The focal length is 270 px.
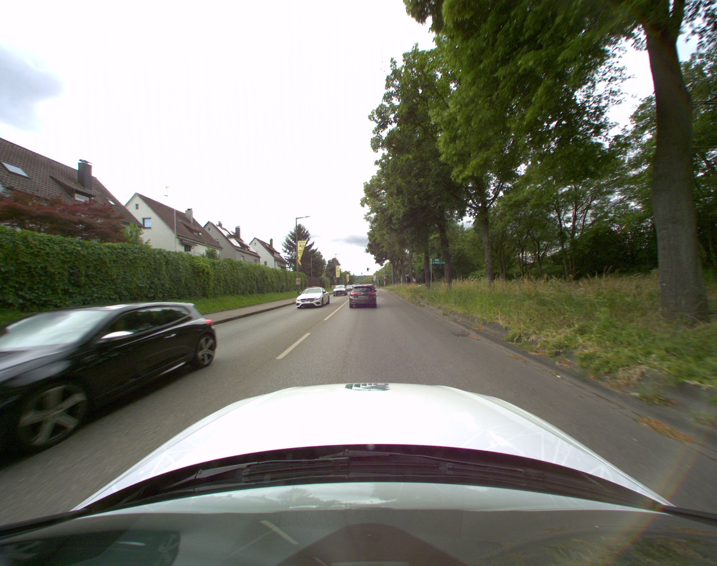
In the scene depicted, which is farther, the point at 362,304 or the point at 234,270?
the point at 234,270

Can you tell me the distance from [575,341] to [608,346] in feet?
1.62

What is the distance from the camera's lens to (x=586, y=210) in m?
25.1

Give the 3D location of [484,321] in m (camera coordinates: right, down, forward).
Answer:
(3.73, 1.23, 8.30)

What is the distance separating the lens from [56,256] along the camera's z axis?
396 inches

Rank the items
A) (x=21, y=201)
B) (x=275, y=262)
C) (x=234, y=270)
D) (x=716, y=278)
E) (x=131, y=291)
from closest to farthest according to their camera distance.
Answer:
(x=131, y=291) → (x=21, y=201) → (x=716, y=278) → (x=234, y=270) → (x=275, y=262)

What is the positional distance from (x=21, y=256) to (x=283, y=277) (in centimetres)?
2729

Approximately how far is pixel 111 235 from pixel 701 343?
71.1 feet

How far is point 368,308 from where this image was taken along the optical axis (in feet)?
54.1

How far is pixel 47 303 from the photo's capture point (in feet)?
32.1

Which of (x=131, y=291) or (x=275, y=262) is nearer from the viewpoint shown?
(x=131, y=291)

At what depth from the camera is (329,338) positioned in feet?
24.7

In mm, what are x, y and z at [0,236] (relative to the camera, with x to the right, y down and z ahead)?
(-11681, -1413, 8646)

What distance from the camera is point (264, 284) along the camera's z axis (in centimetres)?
2924

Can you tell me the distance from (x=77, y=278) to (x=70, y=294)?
64 centimetres

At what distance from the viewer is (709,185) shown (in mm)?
13211

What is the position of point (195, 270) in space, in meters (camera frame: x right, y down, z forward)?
(-11.00, -0.70, 17.60)

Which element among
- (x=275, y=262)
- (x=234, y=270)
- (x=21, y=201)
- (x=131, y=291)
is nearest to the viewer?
(x=131, y=291)

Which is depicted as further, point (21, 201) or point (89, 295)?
point (21, 201)

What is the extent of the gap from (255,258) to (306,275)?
12.8 meters

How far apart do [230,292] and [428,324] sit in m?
18.5

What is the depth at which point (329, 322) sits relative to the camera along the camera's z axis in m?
10.8

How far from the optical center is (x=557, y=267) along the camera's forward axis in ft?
105
